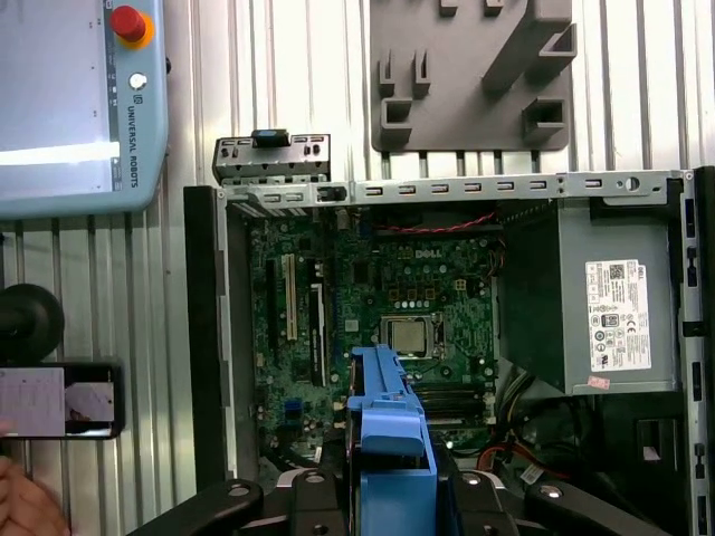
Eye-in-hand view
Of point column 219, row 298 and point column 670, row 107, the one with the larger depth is point column 670, row 107.
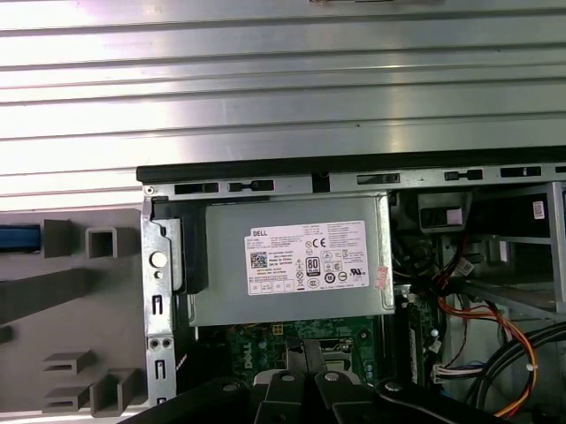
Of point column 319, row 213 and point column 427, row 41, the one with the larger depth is point column 427, row 41.
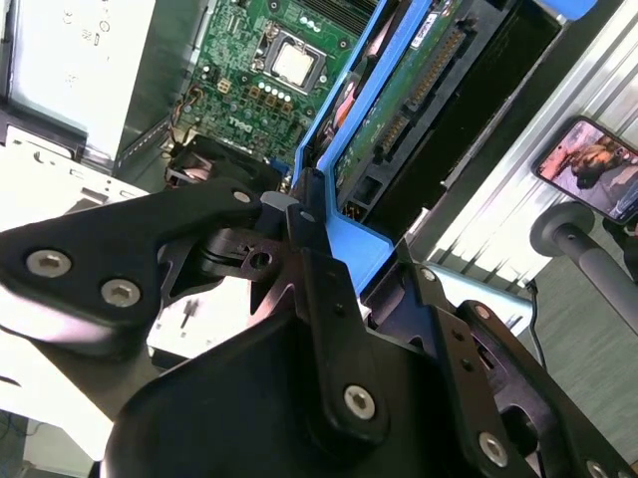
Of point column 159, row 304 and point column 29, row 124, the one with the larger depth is point column 29, row 124.
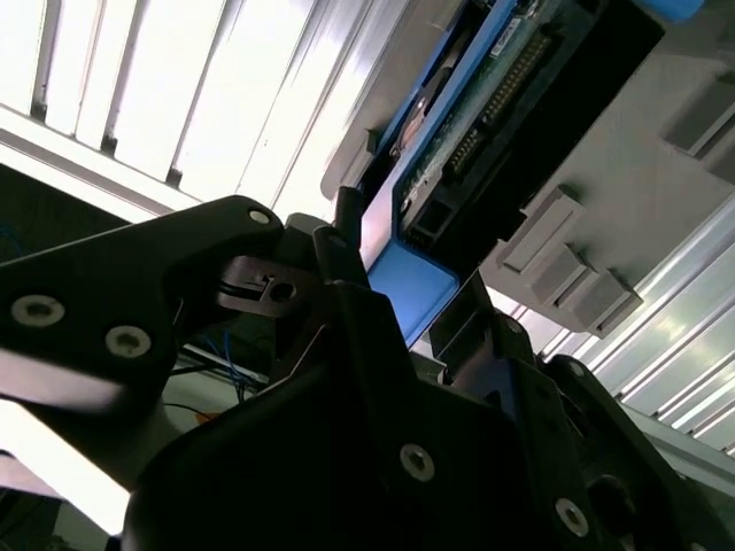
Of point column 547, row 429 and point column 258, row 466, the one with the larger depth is point column 547, row 429.
